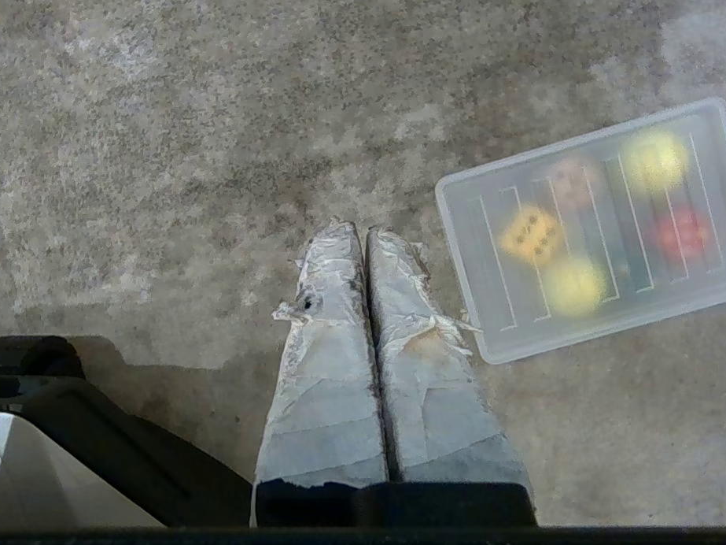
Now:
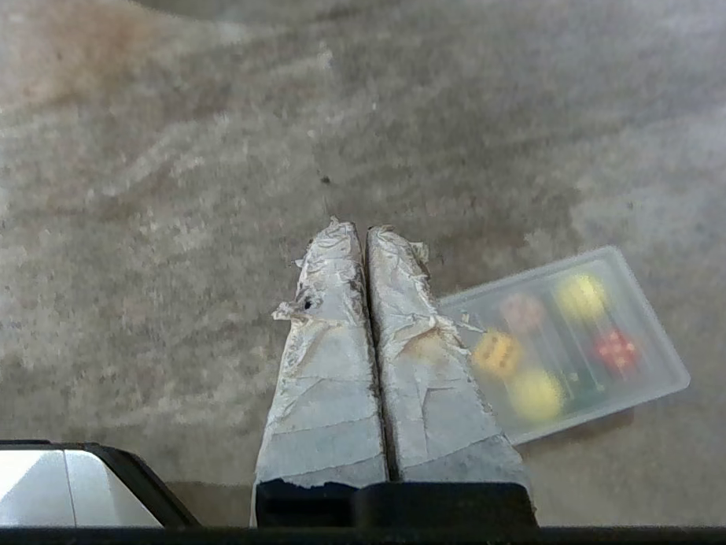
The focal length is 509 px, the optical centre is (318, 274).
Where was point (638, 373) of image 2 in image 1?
[705, 268]
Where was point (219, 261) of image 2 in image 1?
[178, 97]
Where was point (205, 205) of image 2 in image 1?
[150, 10]
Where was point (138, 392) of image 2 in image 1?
[94, 267]
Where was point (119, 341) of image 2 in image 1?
[62, 204]
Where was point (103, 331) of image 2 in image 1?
[39, 192]
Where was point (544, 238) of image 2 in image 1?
[618, 70]
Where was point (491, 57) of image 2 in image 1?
out of view
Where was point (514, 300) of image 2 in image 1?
[567, 168]
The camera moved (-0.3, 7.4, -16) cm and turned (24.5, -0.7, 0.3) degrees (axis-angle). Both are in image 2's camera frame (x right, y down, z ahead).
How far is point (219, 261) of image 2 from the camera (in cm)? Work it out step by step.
Match in image 1: (178, 97)
Lens distortion: small
Corrected for the turn = (178, 97) rotated by (-24.5, 0.7, -0.3) degrees = (191, 322)
Parallax in y = 322 − 261 = 61 px
Pixels from centre = 322 − 274 = 48 px
Depth = (focal length × move down − pixels from centre × move ahead) / parallax = (509 × 7.4 − 48 × (-16)) / 61 = (3766.6 − (-768)) / 61 = 4534.6 / 61 = 74.3 cm
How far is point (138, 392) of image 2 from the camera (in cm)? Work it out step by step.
Match in image 1: (94, 267)
Lens distortion: small
Corrected for the turn = (94, 267) rotated by (-24.5, 0.7, -0.3) degrees = (82, 498)
Parallax in y = 498 − 392 = 106 px
Pixels from centre = 498 − 274 = 224 px
Depth = (focal length × move down − pixels from centre × move ahead) / parallax = (509 × 7.4 − 224 × (-16)) / 106 = (3766.6 − (-3584)) / 106 = 7350.6 / 106 = 69.3 cm
